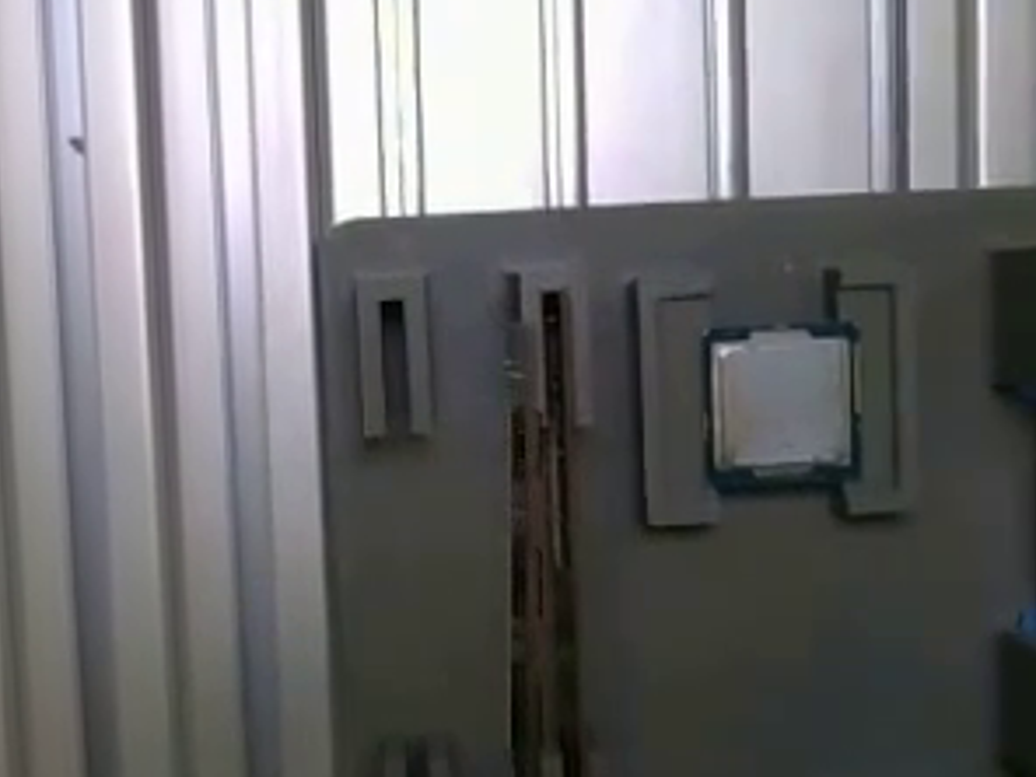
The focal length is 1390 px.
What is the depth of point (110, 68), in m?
0.32
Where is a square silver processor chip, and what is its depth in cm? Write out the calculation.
Location: (782, 386)
Edge pixels: (779, 329), (785, 479)
Apparent size = √((785 − 779)² + (479 − 329)²) = 150 px
Physical size ≈ 3.4 cm
Distance from the camera = focal length × physical size / apparent size = 1390 × 3.4 / 150 = 31.5 cm
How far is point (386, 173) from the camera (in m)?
0.33
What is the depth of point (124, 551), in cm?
33.3
